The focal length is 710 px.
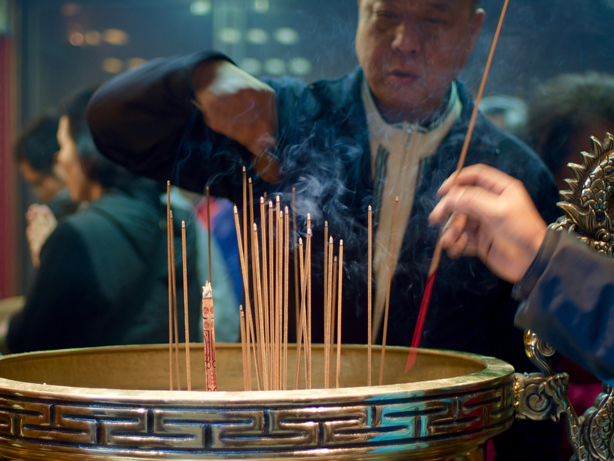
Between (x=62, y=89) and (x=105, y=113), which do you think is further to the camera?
(x=62, y=89)

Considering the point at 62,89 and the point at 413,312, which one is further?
the point at 62,89

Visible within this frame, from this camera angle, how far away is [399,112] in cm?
123

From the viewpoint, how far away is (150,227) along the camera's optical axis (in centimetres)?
181

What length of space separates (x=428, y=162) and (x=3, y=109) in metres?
3.66

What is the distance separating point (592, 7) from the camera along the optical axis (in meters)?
1.38

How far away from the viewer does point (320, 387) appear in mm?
1119

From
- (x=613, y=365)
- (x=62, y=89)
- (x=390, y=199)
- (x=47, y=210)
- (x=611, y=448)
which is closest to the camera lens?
(x=613, y=365)

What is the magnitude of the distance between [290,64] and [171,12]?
1301 mm

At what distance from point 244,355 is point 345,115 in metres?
0.47

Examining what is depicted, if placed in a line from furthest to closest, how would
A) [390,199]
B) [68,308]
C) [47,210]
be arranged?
[47,210] > [68,308] > [390,199]

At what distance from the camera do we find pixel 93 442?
2.26 ft

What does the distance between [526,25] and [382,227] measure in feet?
1.62

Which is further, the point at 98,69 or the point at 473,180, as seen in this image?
the point at 98,69

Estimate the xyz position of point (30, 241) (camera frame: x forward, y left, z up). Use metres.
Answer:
(3.50, 1.40, -0.06)

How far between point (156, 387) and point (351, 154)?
50 cm

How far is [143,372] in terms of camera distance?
109cm

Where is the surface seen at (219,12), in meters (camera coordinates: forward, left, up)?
(2.25, 0.28, 0.70)

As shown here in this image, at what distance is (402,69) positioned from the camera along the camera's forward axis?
1.20 meters

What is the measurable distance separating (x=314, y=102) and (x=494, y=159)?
33cm

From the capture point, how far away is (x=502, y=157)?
1.24 meters

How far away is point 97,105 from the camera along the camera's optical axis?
4.02ft

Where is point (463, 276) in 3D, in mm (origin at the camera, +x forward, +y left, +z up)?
(1208, -260, -76)
